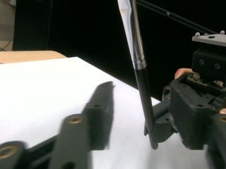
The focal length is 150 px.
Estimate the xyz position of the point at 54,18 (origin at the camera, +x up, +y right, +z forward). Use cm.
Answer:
(55.9, -48.9, 134.0)

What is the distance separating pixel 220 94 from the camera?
0.525ft

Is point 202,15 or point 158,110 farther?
point 202,15

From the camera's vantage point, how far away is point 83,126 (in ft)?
0.207

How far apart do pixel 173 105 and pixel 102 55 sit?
1.210 m

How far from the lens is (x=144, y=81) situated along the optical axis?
96 mm

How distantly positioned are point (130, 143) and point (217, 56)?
0.199 m

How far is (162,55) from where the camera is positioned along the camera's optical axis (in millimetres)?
1041

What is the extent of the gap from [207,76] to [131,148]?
172 millimetres

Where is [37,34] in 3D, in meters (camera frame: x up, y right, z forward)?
(0.404, -0.611, 1.297)

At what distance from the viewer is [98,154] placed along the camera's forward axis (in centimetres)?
22.9

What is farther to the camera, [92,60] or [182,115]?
[92,60]

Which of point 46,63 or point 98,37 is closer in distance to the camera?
point 46,63

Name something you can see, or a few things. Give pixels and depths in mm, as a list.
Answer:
- silver ferrule [138,56]: 81 mm

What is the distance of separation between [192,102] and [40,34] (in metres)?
1.455

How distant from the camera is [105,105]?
76 mm

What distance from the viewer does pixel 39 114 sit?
0.850 ft

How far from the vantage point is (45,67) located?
1.356ft
